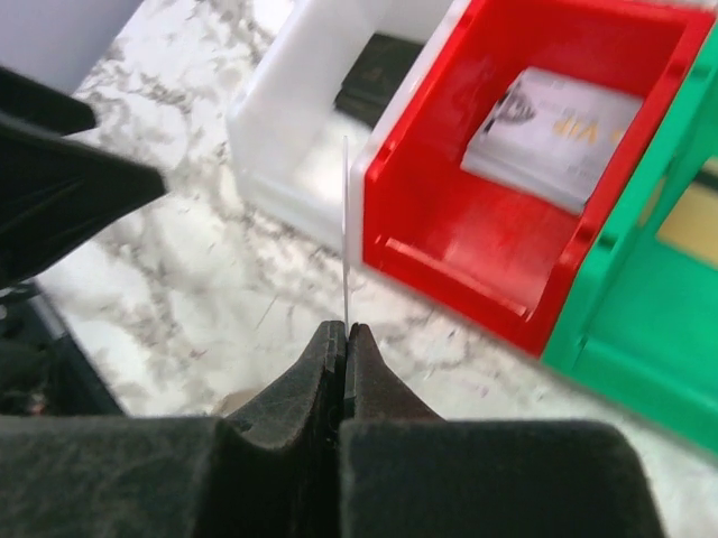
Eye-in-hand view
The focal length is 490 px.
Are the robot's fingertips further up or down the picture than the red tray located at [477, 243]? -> The robot's fingertips are further down in the picture.
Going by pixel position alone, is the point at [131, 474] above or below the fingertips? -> In the photo, the point at [131, 474] is below the fingertips.
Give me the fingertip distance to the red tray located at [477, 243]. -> That's about 18.4 cm.
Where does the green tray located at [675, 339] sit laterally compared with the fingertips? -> It comes to 16.9 cm right.
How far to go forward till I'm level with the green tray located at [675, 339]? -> 5.5 cm.
